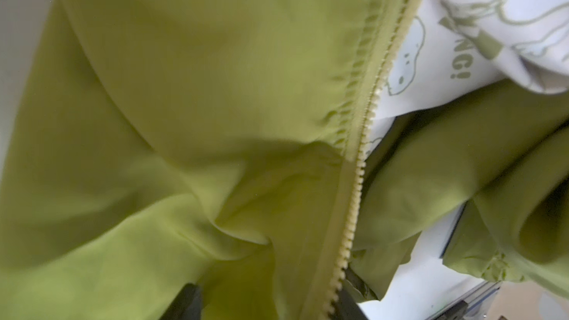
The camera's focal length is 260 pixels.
[request] Which way must the green fabric at (182, 163) move to reach the zipper teeth at (335, 285), left or right?
[reply] right
[request] Tell me whether the green fabric at (182, 163) needs to go down or up in the image to reach the zipper teeth at (335, 285).
[reply] down
[request] If the gripper moves 2 centimetres straight forward, do its fingertips overshoot the position level with the green fabric at (182, 163)? Return a boolean.
[reply] False
